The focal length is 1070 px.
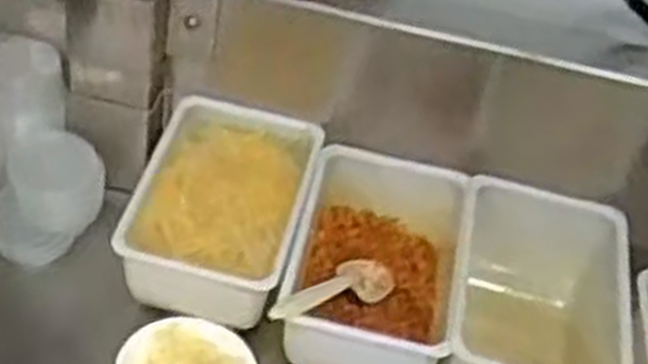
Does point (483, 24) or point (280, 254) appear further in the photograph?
point (483, 24)

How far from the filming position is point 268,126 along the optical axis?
638 mm

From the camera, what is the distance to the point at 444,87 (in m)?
0.683

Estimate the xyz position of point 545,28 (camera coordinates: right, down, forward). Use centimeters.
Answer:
(12.4, -8.6, 62.3)

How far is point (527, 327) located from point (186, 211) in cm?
21.6

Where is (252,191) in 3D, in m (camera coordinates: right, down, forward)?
(-0.041, 0.006, 0.607)

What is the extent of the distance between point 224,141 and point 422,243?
0.438 ft

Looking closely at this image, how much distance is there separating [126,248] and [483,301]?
8.78 inches

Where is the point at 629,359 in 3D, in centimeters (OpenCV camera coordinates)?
(15.2, 8.9, 55.7)

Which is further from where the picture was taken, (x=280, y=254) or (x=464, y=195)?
(x=464, y=195)

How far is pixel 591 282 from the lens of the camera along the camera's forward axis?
637 mm

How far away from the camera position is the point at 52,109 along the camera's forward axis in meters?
0.640

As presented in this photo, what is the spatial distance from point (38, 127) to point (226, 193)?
13.0 centimetres

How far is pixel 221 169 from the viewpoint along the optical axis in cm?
61.0

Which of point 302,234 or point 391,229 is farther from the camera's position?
point 391,229

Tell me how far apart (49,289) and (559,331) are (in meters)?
0.304

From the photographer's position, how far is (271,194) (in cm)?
60.8

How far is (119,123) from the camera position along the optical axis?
2.122ft

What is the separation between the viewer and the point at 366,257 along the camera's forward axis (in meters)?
0.635

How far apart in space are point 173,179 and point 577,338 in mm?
251

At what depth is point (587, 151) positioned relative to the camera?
26.82 inches
